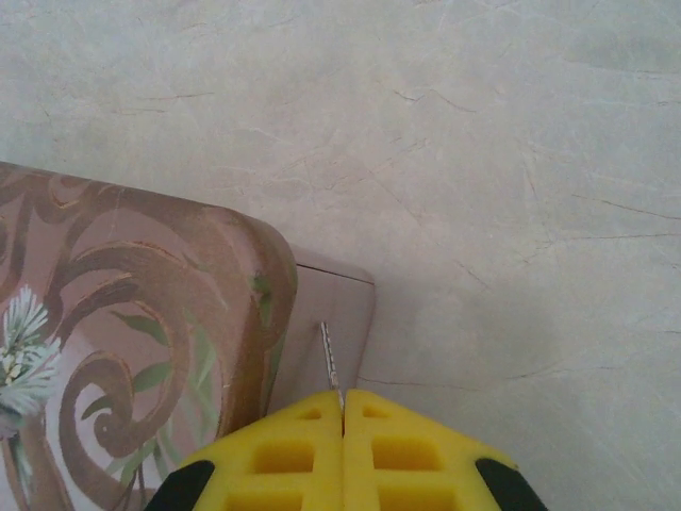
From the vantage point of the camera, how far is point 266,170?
0.178 metres

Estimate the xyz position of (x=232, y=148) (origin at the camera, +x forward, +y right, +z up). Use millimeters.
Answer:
(186, -46, 48)

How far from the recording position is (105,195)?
0.092 metres

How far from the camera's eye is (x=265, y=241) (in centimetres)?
8.2

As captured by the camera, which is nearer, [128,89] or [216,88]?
[216,88]

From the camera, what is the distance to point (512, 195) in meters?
0.141

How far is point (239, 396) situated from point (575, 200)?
0.120m

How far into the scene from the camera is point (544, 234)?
136mm

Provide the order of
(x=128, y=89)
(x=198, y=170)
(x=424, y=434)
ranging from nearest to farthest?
(x=424, y=434)
(x=198, y=170)
(x=128, y=89)

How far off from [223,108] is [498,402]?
165 mm

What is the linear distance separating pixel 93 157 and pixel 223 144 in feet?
0.271

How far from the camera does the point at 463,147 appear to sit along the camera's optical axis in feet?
0.490

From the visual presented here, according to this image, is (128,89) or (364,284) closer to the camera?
(364,284)

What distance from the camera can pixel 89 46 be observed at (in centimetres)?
23.0

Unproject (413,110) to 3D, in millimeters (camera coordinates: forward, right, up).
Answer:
(158, 29, 56)

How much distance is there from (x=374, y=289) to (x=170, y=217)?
8.6 cm

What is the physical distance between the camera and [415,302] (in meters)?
0.149
